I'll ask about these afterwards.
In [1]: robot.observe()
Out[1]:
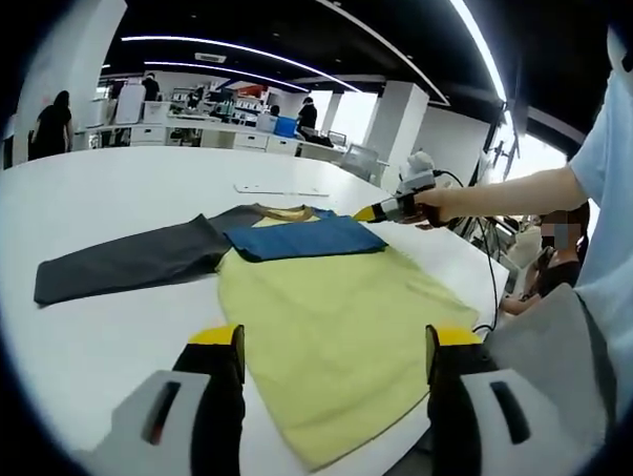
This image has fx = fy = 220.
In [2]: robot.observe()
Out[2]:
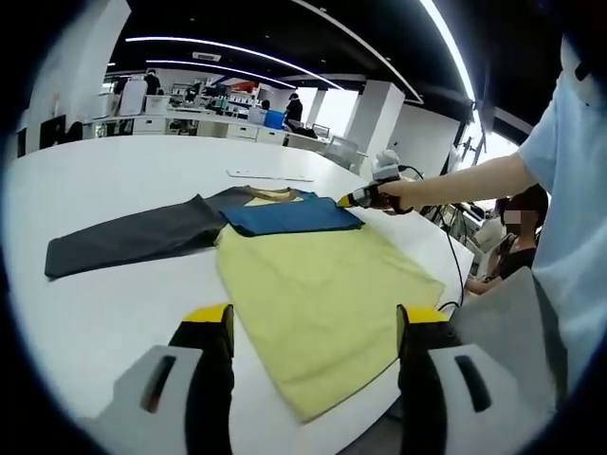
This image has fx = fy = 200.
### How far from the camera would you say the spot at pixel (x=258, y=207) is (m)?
approx. 0.38 metres

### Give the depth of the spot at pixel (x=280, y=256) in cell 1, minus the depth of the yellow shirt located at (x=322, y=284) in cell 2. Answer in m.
0.06 metres

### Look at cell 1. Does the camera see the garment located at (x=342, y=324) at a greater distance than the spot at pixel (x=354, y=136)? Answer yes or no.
no

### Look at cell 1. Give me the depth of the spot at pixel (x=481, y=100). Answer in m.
approx. 2.76 metres

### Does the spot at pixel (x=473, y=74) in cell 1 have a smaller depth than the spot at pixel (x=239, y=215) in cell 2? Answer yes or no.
no

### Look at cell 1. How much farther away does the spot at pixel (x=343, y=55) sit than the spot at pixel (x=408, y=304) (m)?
approx. 2.96 metres

